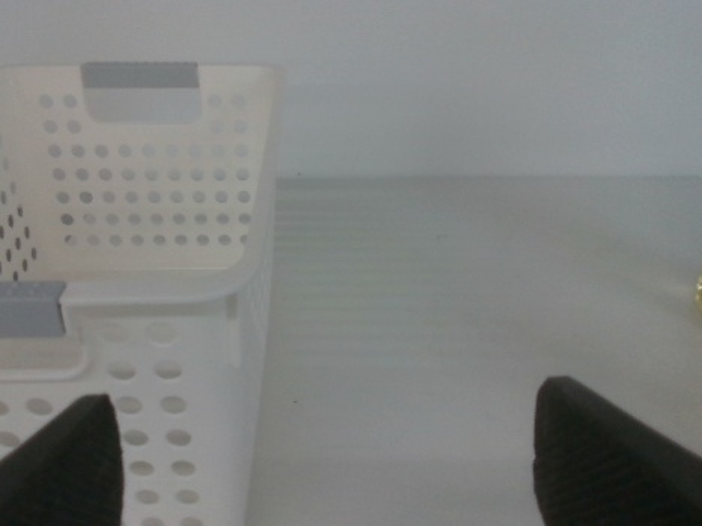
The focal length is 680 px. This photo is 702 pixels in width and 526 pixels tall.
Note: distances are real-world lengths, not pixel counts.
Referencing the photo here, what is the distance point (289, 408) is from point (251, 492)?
0.060 m

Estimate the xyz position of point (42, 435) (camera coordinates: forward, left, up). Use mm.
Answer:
(96, 44, -25)

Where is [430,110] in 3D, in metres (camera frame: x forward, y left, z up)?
(0.622, -0.072, 0.138)

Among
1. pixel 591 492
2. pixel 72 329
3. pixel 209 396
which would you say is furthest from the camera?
pixel 209 396

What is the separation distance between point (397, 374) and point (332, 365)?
38 millimetres

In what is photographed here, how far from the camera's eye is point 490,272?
49.8 cm

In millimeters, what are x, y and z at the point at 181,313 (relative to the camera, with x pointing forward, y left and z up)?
(194, 49, -15)

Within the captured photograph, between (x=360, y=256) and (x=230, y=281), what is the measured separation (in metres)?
0.326

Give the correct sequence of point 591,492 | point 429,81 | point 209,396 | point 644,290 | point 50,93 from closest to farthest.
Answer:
point 591,492 → point 209,396 → point 50,93 → point 644,290 → point 429,81

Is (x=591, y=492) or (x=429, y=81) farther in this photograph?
(x=429, y=81)

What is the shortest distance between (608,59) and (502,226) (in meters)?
0.178

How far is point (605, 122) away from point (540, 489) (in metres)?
0.571

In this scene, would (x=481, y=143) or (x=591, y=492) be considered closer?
(x=591, y=492)

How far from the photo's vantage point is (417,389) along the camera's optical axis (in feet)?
1.257

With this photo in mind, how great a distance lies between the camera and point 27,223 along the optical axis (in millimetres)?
442

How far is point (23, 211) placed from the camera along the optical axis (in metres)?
0.437

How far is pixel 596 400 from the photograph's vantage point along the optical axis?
10.8 centimetres

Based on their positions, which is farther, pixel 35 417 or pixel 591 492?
pixel 35 417

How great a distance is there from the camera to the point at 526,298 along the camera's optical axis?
1.535 ft

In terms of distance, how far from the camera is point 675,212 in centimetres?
58.4

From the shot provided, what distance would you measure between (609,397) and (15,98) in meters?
0.395

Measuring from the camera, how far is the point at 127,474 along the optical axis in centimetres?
23.2

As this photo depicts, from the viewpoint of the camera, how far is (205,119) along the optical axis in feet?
1.387
